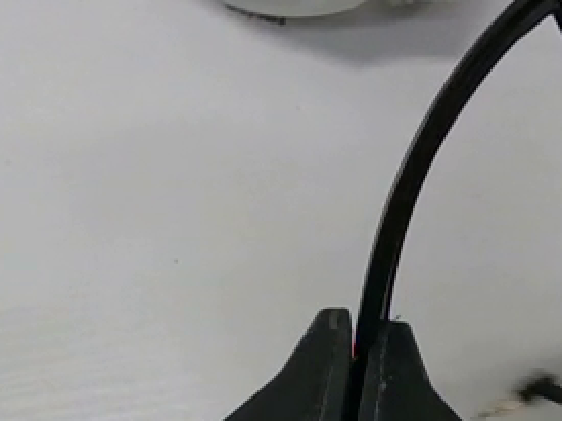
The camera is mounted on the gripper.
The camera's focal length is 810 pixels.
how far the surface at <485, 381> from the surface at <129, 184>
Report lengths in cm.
About 17.2 centimetres.

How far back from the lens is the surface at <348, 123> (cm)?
About 37.5 centimetres.

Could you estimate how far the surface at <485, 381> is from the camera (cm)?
About 31.9 centimetres.

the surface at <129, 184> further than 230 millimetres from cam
Yes.

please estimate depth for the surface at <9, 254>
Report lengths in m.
About 0.340 metres.

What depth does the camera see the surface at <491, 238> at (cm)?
About 35.0 centimetres.

